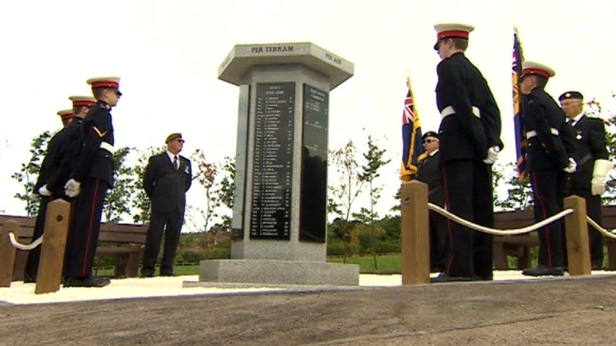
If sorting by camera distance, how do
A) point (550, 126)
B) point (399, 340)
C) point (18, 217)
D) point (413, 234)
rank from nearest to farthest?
point (399, 340), point (413, 234), point (550, 126), point (18, 217)

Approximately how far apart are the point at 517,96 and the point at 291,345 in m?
8.34

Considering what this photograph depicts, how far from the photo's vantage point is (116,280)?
29.0ft

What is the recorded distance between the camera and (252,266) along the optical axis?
7.07m

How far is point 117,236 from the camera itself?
34.9 ft

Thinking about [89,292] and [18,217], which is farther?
[18,217]

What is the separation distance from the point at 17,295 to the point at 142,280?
270 centimetres

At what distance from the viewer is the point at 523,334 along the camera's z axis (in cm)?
310

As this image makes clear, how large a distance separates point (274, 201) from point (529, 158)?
122 inches

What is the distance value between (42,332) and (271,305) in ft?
4.62

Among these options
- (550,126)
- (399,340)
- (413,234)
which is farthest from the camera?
(550,126)

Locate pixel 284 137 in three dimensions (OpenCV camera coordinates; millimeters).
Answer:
(-302, -459, 7832)

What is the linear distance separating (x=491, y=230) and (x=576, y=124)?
383 cm

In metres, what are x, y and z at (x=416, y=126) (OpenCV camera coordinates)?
(2.47, -1.05, 14.00)

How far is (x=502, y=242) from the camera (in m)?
10.0

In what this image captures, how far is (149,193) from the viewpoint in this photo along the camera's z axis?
1034cm

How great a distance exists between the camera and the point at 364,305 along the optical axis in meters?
3.92

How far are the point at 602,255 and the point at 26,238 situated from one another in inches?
339

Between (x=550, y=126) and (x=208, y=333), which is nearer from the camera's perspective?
(x=208, y=333)

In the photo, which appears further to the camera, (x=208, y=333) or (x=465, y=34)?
(x=465, y=34)

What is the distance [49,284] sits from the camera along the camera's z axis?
5871 millimetres

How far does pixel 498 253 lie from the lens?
10.2m

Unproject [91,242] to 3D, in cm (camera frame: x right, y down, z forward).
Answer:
(-235, 76, 666)
